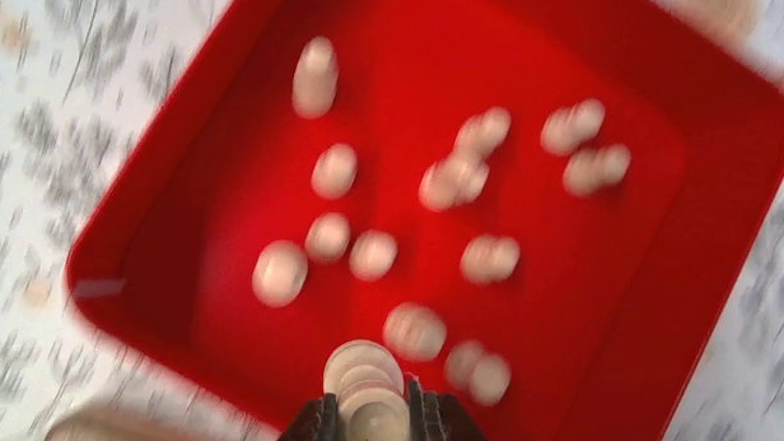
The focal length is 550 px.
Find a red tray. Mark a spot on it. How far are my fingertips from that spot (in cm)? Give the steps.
Where the fingertips would meet: pixel (382, 427), depth ~ 9.5 cm
Red tray: pixel (471, 17), depth ~ 22.9 cm
Ahead = object depth - fingertip depth = 22.9 - 9.5 = 13.4 cm
Right of the fingertips ~ 4.0 cm
Down from the fingertips ~ -12.4 cm
Straight-line distance = sqrt(ahead**2 + right**2 + down**2) = sqrt(13.4**2 + 4.0**2 + (-12.4)**2) = 18.7 cm
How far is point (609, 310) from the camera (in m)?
0.23
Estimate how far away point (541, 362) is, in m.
0.22
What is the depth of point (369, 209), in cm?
21.7
